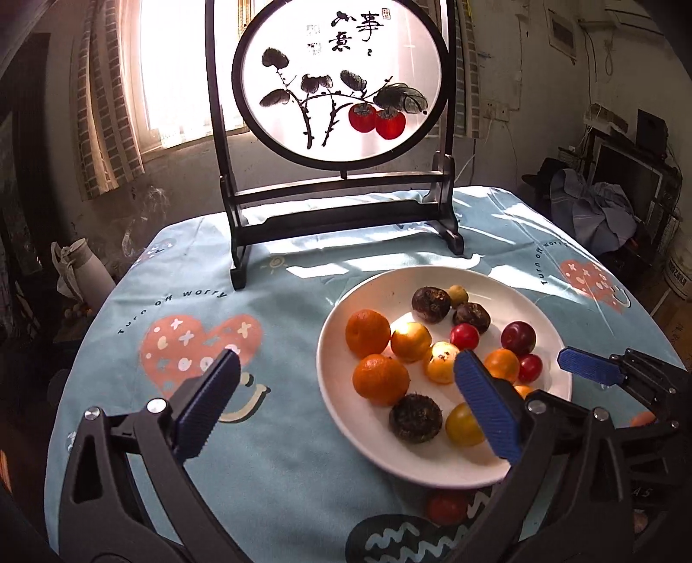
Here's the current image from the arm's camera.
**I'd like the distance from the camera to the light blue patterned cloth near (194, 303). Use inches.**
12.4

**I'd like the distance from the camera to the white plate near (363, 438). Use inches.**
6.5

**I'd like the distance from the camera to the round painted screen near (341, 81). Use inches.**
11.4

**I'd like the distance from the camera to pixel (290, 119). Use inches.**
12.7

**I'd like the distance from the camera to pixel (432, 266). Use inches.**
12.6

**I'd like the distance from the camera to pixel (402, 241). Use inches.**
16.8

